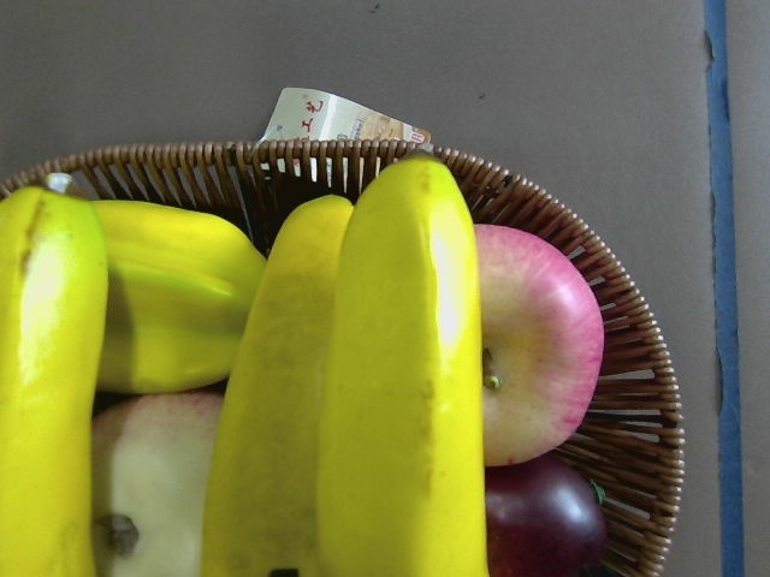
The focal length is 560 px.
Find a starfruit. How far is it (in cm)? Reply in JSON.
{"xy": [167, 302], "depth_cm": 18.8}
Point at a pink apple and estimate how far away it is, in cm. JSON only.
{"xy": [537, 362], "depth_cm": 16.9}
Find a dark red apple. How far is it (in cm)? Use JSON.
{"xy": [542, 518], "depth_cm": 18.8}
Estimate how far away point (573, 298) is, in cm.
17.2
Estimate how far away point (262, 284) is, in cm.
17.9
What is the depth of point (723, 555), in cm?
24.6
